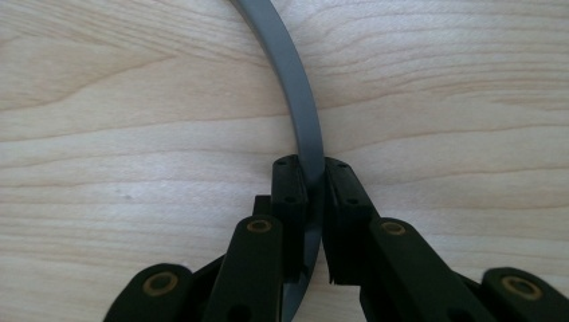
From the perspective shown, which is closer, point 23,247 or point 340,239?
point 340,239

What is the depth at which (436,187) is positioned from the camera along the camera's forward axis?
0.110m

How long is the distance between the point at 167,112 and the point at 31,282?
93mm

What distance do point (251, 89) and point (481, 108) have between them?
0.271ft

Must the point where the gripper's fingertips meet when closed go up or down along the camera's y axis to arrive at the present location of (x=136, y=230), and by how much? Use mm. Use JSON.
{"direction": "down", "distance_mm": 21}

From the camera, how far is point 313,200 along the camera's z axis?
0.086 metres

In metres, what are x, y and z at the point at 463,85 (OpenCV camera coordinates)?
(0.064, -0.027, 0.103)

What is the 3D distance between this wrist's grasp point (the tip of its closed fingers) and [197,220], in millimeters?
46

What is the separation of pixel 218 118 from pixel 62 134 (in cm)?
5.9

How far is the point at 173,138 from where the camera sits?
0.353 ft

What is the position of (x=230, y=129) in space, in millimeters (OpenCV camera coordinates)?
(-20, -11, 107)

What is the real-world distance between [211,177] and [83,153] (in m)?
0.049

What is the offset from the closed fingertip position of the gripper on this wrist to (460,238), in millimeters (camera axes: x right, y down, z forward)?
(61, 24, 1)

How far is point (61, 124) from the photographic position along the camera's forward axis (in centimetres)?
10.7

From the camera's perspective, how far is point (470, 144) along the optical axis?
0.350 ft

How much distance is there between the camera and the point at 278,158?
108mm

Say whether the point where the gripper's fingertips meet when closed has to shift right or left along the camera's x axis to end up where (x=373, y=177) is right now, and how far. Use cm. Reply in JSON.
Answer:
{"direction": "right", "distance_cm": 2.5}

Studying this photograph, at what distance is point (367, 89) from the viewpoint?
10.3 centimetres

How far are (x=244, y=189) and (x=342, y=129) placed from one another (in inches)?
1.69

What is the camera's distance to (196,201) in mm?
112

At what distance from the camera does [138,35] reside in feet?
0.331

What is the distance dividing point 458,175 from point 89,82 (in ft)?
0.458

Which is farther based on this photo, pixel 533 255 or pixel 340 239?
pixel 533 255

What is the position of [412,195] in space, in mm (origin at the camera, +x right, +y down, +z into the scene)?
(49, 13, 111)
